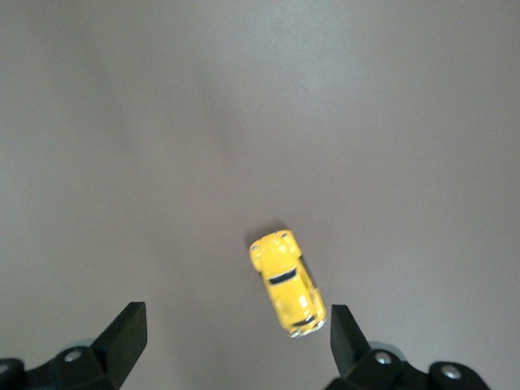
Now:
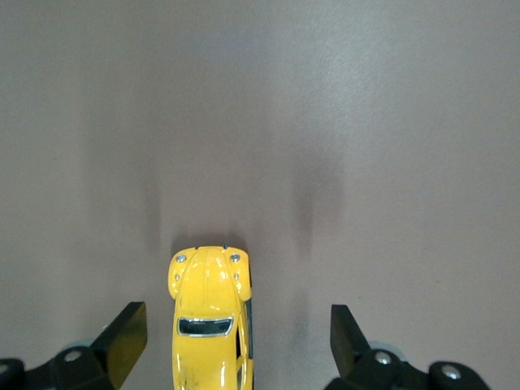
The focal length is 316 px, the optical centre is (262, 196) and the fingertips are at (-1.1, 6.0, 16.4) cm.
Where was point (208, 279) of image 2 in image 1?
[274, 253]
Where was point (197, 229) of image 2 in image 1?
[255, 228]
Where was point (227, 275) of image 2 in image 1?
[284, 246]
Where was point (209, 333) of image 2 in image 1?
[286, 279]
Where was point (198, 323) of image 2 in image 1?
[278, 277]
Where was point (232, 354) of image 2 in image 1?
[303, 286]
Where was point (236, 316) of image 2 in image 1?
[297, 266]
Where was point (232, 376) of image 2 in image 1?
[307, 297]
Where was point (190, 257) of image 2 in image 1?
[259, 245]
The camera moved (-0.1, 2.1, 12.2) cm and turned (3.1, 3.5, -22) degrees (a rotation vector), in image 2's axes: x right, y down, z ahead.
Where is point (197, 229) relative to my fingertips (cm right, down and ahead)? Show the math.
Same point in image 1: (255, 228)
Lens distortion: small
Corrected for the turn = (255, 228) rotated by (-3.1, -3.5, 22) degrees = (221, 236)
Shift in x = 221 - 197 = 24 px
Pixels from centre = 221 - 262 = -41 px
Depth = (focal length × move right - pixels from centre × move ahead) / shift = (316 × (-0.1) - (-41) × 12.2) / 24 = (-31.6 - (-500.2)) / 24 = 468.6 / 24 = 19.5 cm
Right of the camera = (x - centre x) × depth / focal length = (197 - 262) × 19.5 / 316 = -4.0 cm
Down from the camera = (y - centre y) × depth / focal length = (229 - 196) × 19.5 / 316 = 2.0 cm
From the fingertips = (right, down, depth) - fingertips = (-4.0, 2.0, 19.5) - (-1.1, 6.0, 16.4) = (-2.9, -4.0, 3.1) cm
If I closed now, would that point be between the fingertips? no
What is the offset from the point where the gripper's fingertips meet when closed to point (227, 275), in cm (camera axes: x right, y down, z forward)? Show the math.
Same point in image 1: (284, 246)
Lens distortion: small
Corrected for the turn = (284, 246) rotated by (-3.1, -3.5, 22) degrees = (241, 264)
Shift in x = 241 - 227 = 14 px
Pixels from centre = 241 - 262 = -21 px
Depth = (focal length × move right - pixels from centre × move ahead) / shift = (316 × (-0.1) - (-21) × 12.2) / 14 = (-31.6 - (-256.2)) / 14 = 224.6 / 14 = 16.0 cm
Right of the camera = (x - centre x) × depth / focal length = (227 - 262) × 16.0 / 316 = -1.8 cm
Down from the camera = (y - centre y) × depth / focal length = (275 - 196) × 16.0 / 316 = 4.0 cm
From the fingertips = (right, down, depth) - fingertips = (-1.8, 4.0, 16.0) - (-1.1, 6.0, 16.4) = (-0.7, -2.0, -0.4) cm
If I closed now, would that point be between the fingertips? no
